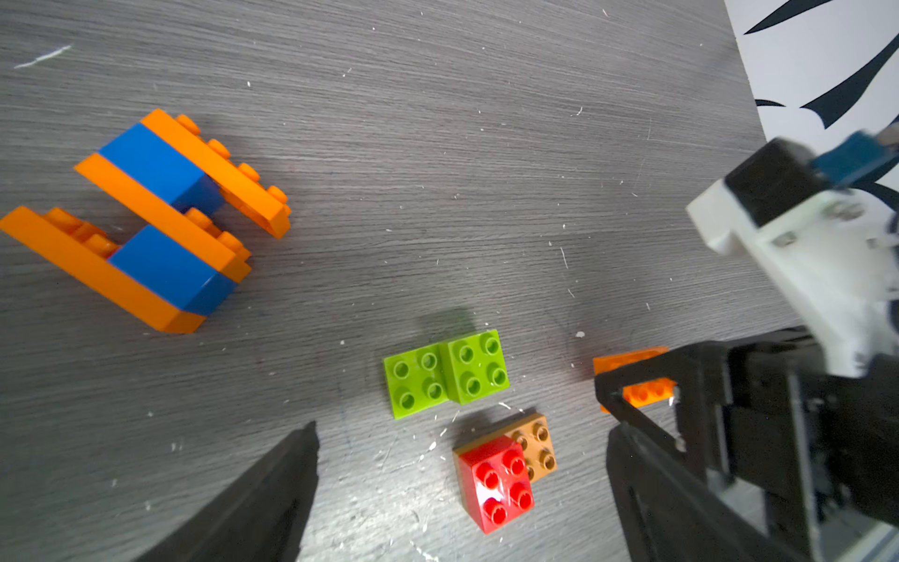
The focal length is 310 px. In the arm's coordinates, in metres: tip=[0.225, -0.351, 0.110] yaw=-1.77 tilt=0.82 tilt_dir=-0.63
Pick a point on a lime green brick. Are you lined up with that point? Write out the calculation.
Lime green brick: pixel (413, 369)
Going straight down, the gripper lands at: (392, 410)
Error right in the image ≈ 0.010 m
Error up in the image ≈ 0.019 m
Image right, in the arm's axes = (cos(yaw), sin(yaw)) = (cos(-1.77), sin(-1.77)) = (-0.198, -0.980)
Image up, in the arm's axes = (-sin(yaw), cos(yaw)) = (0.980, -0.198)
Move = error right · image right + error up · image up = 0.010 · (-0.198, -0.980) + 0.019 · (0.980, -0.198) = (0.017, -0.014) m
New position = tip + move = (0.225, -0.351) + (0.017, -0.014) = (0.242, -0.365) m
Distance to move = √(0.017² + (-0.014)²) = 0.022 m
Lined up (within 0.02 m)? 0.022 ≥ 0.02, so no
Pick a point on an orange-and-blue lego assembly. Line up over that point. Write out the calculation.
Orange-and-blue lego assembly: pixel (170, 276)
Going straight down, the gripper lands at: (392, 410)
Error right in the image ≈ -0.099 m
Error up in the image ≈ 0.056 m
Image right, in the arm's axes = (cos(yaw), sin(yaw)) = (cos(-1.77), sin(-1.77)) = (-0.198, -0.980)
Image up, in the arm's axes = (-sin(yaw), cos(yaw)) = (0.980, -0.198)
Move = error right · image right + error up · image up = -0.099 · (-0.198, -0.980) + 0.056 · (0.980, -0.198) = (0.074, 0.086) m
New position = tip + move = (0.225, -0.351) + (0.074, 0.086) = (0.299, -0.265) m
Distance to move = √(0.074² + 0.086²) = 0.113 m
Lined up to begin with (within 0.02 m)? 0.113 ≥ 0.02, so no
